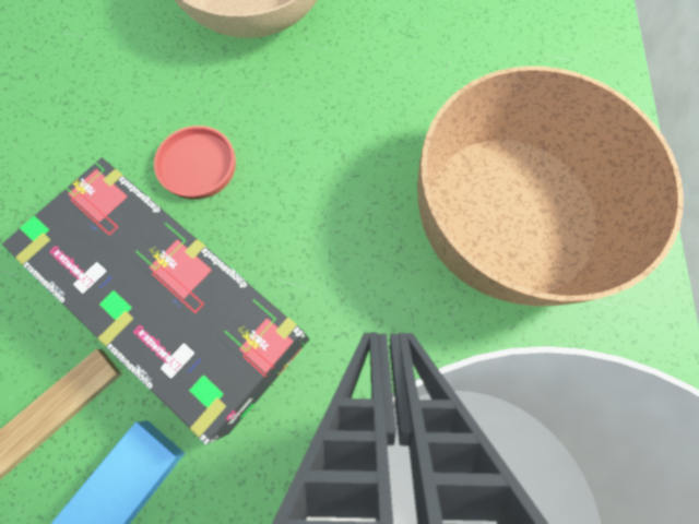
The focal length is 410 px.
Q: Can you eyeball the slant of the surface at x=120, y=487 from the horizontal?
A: 0 deg
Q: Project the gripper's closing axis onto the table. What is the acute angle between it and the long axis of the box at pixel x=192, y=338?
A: 39 deg
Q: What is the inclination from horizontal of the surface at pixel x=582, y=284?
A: 72 deg
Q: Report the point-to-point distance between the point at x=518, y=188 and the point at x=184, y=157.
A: 22 cm
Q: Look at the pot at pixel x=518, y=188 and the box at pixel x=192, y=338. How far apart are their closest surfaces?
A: 8 cm
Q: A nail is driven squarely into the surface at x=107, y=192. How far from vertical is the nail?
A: 0 deg
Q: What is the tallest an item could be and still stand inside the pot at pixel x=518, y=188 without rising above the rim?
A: 5 cm
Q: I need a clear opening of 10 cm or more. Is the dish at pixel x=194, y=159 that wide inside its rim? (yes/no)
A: no
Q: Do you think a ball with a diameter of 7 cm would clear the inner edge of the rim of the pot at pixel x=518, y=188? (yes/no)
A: yes
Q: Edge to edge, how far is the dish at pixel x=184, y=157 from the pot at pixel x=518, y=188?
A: 12 cm
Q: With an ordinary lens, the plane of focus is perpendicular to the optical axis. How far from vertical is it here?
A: 73 deg
